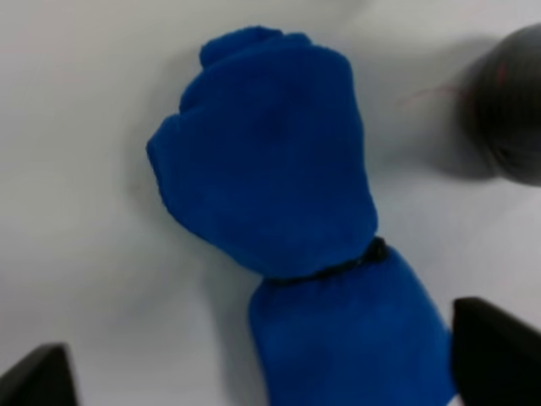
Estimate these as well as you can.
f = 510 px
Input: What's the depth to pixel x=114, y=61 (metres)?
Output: 0.214 metres.
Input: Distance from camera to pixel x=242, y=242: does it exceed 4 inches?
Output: Yes.
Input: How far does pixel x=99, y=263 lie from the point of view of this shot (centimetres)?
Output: 22.1 centimetres.
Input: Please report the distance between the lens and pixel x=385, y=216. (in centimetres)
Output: 21.6 centimetres.
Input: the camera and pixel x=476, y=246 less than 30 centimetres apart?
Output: Yes.
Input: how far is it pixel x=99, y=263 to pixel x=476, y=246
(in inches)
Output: 6.3 inches.
